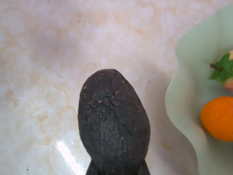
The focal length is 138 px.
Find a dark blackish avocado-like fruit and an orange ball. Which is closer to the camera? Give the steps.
Dark blackish avocado-like fruit: at (113, 117), depth ≈ 7.9 cm
Orange ball: at (227, 118), depth ≈ 15.0 cm
Comparison: 7.9 < 15.0
Answer: dark blackish avocado-like fruit
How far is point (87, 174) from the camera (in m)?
0.07
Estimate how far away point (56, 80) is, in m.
0.25
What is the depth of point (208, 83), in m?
0.20
